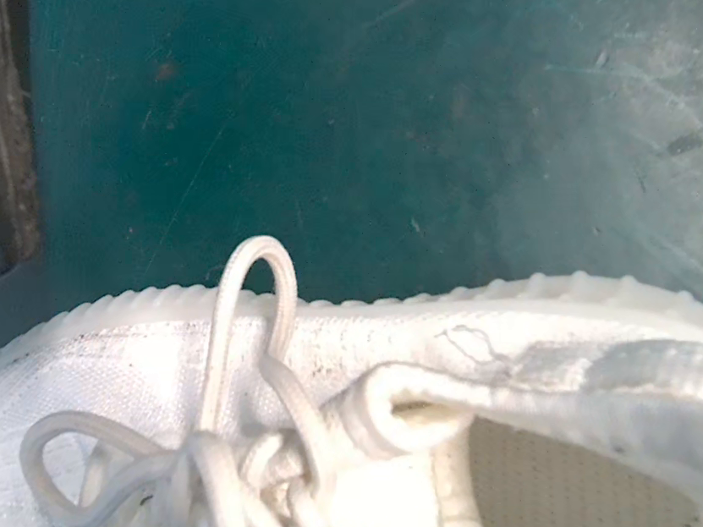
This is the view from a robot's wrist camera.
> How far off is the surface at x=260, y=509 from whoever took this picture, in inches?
about 3.8 in
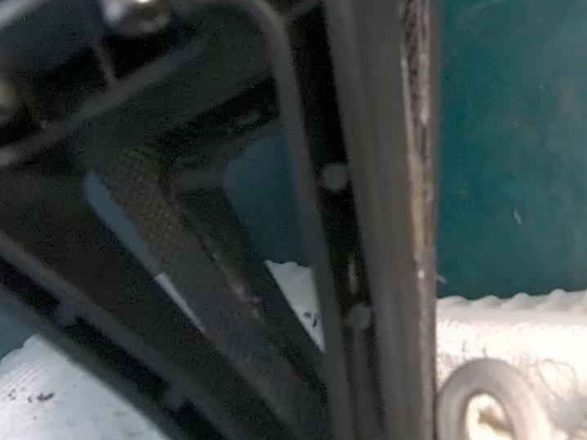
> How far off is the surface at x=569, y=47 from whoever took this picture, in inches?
about 5.7 in
